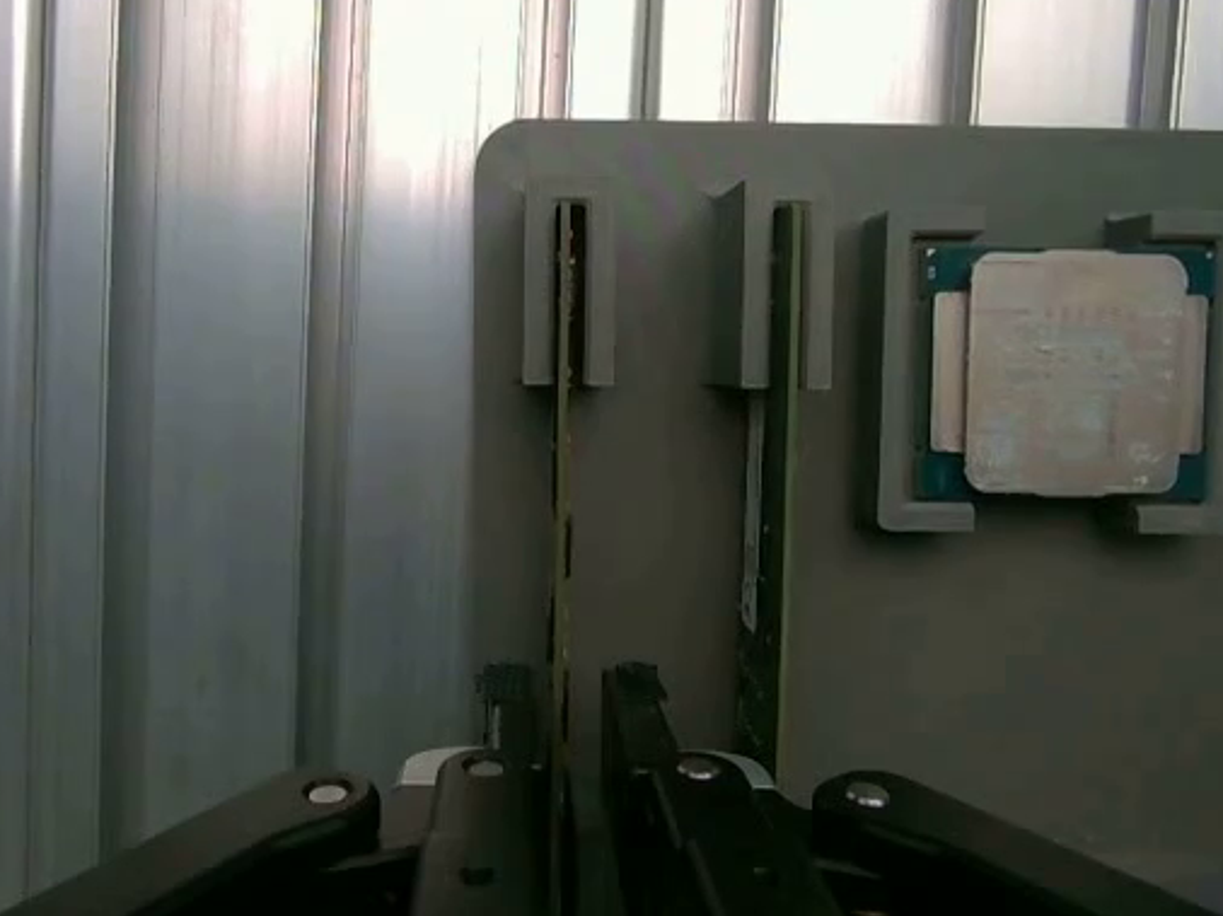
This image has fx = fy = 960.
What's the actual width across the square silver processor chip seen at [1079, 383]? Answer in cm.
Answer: 4.1cm.
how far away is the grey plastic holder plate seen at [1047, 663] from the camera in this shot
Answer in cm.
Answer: 18.1cm.
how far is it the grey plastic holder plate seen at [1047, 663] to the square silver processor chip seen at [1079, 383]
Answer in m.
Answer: 0.056m.
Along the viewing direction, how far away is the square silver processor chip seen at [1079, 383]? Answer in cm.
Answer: 16.6cm.
